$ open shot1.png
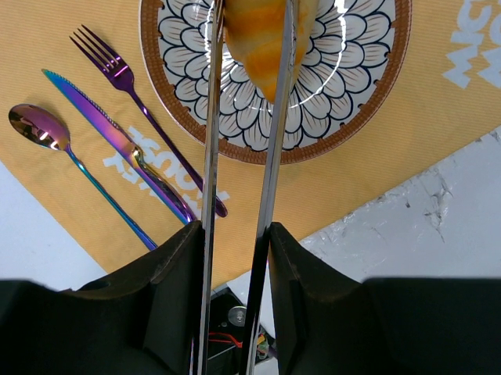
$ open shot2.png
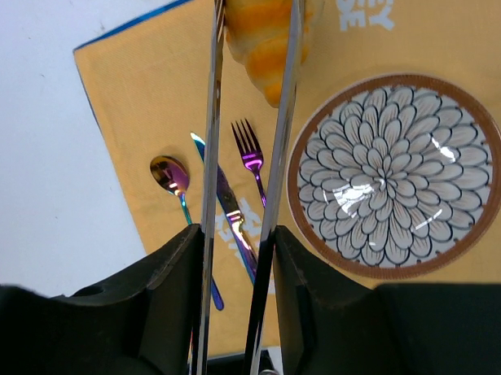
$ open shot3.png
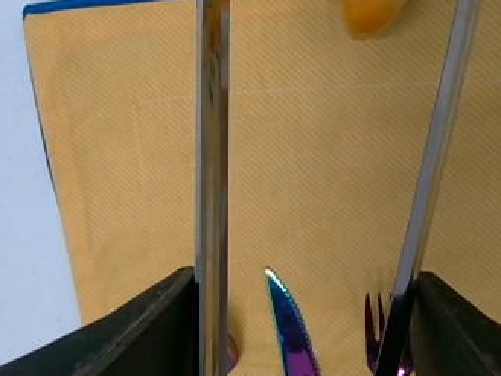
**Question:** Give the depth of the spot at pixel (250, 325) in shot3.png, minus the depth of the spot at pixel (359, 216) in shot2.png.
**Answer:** -46 mm.

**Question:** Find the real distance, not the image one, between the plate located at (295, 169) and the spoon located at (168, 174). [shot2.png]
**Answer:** 140 mm.

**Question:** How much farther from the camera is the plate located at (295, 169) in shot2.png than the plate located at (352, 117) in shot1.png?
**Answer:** 74 mm.

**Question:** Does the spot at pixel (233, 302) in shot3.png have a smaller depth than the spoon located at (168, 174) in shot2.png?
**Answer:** Yep.

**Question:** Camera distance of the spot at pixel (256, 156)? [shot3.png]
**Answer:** 277 mm.

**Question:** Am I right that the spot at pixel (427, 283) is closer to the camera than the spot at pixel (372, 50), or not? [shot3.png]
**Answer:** Yep.

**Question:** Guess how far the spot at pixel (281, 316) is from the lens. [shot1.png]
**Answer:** 94 mm.

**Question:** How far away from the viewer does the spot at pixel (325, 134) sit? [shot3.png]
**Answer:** 264 mm.

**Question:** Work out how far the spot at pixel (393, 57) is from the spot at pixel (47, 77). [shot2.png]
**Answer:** 387 mm.

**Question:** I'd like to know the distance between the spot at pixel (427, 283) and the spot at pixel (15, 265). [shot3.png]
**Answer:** 268 mm.

